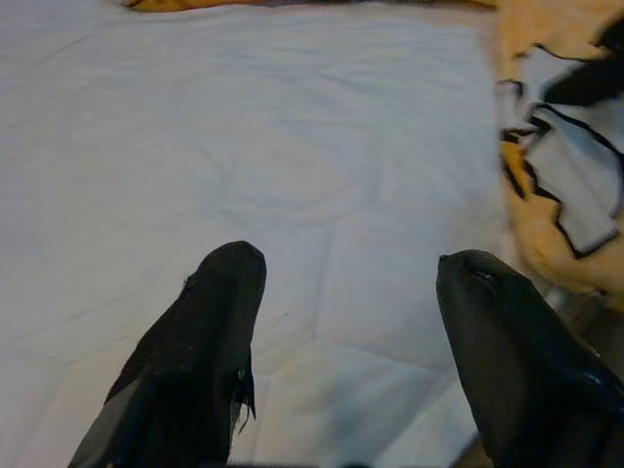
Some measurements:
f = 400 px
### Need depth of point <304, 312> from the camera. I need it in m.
around 0.250 meters

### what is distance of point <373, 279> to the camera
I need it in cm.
around 26.2 centimeters

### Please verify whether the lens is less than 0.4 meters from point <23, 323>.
yes

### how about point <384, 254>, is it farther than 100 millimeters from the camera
yes

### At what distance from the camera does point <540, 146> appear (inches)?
around 11.7 inches

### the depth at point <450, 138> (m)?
around 0.327 meters

